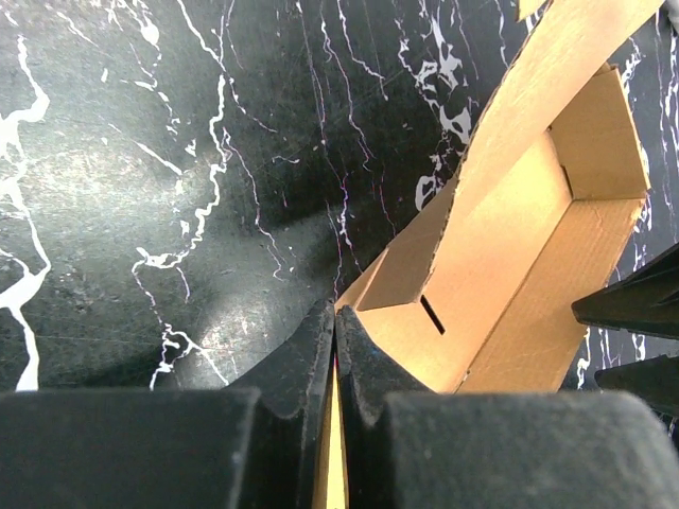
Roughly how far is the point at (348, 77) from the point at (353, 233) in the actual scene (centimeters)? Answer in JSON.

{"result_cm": 7.4}

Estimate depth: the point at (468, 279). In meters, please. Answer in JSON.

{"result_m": 0.264}

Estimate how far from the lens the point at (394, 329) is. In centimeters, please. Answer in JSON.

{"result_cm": 22.7}

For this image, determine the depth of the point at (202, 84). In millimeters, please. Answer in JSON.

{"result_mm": 174}

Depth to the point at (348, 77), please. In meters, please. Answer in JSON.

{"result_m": 0.217}

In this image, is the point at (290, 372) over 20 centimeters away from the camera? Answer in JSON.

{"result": false}

